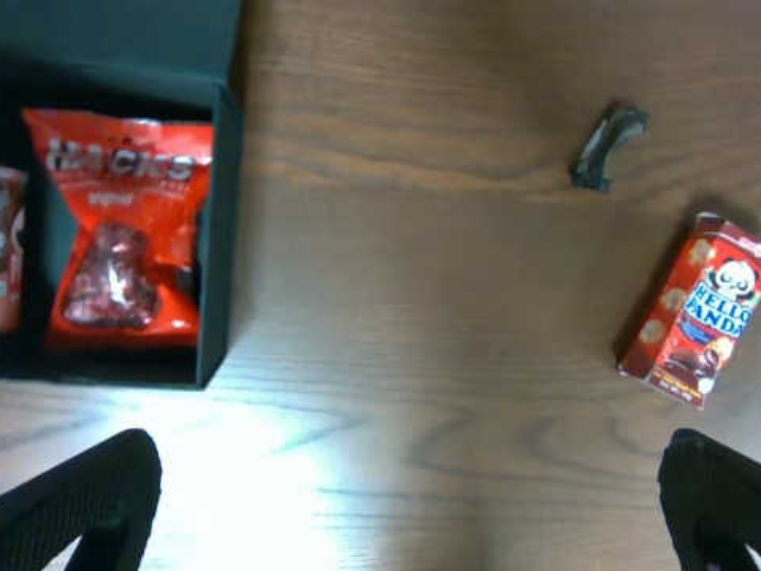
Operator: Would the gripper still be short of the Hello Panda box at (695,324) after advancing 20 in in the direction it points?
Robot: Nope
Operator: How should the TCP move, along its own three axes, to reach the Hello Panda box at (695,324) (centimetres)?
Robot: right 22.4, then down 12.6, then forward 28.3
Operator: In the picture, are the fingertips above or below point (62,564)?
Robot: Above
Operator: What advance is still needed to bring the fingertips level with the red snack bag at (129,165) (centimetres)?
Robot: 24.9
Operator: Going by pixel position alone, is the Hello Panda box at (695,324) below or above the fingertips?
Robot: Above
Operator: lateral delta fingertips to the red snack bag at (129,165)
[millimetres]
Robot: left 176
